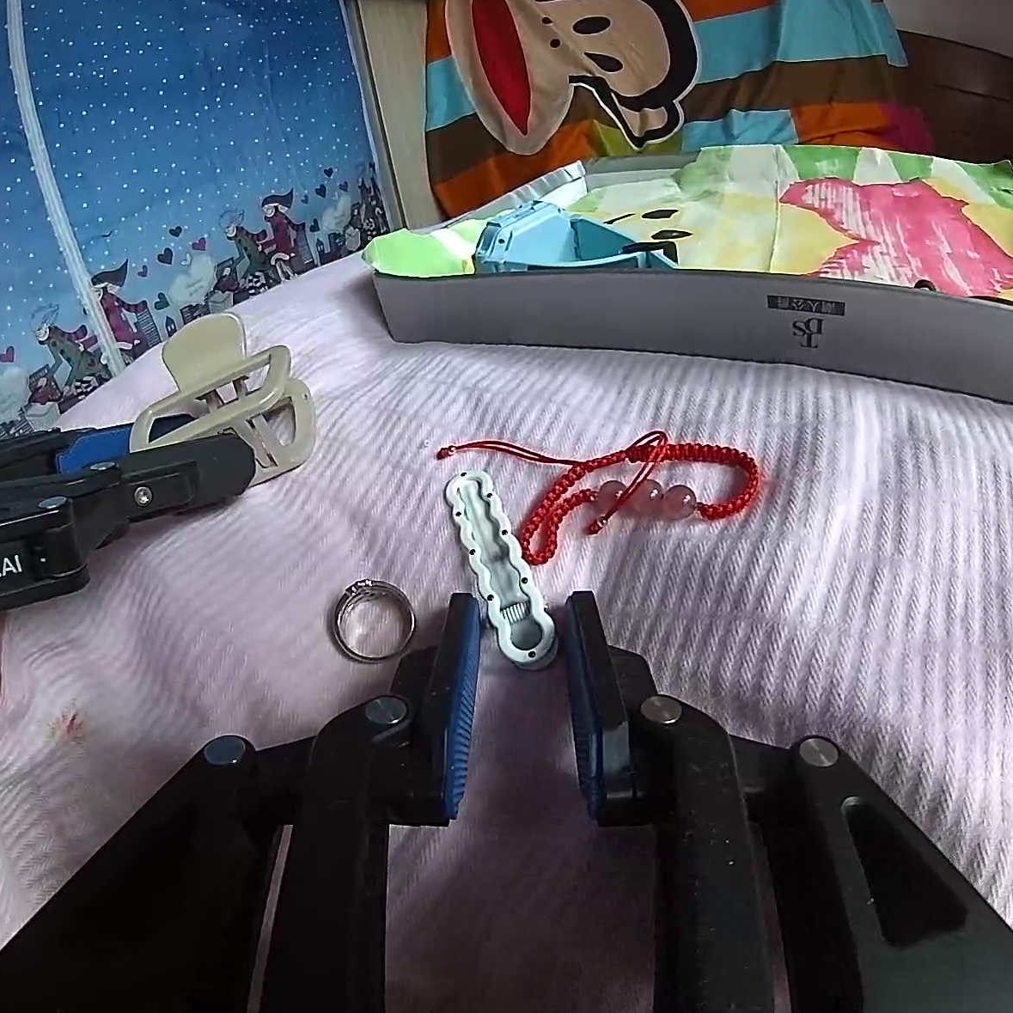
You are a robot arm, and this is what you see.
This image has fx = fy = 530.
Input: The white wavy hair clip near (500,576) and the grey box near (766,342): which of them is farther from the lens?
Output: the grey box
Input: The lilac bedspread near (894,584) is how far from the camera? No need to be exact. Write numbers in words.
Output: eight centimetres
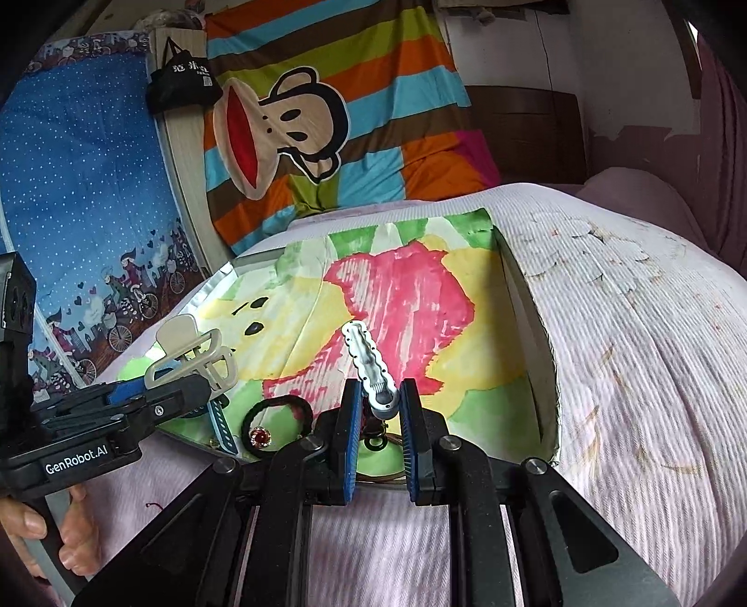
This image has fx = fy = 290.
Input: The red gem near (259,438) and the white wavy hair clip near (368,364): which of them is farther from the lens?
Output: the red gem
